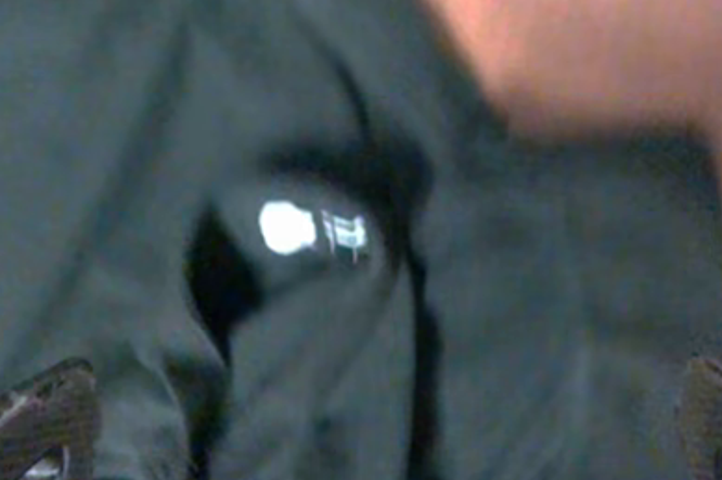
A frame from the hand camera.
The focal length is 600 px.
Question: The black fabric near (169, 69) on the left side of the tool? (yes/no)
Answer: yes

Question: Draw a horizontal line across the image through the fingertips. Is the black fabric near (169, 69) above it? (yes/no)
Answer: Yes.

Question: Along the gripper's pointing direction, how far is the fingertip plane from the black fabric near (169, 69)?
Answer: 18.2 centimeters more.

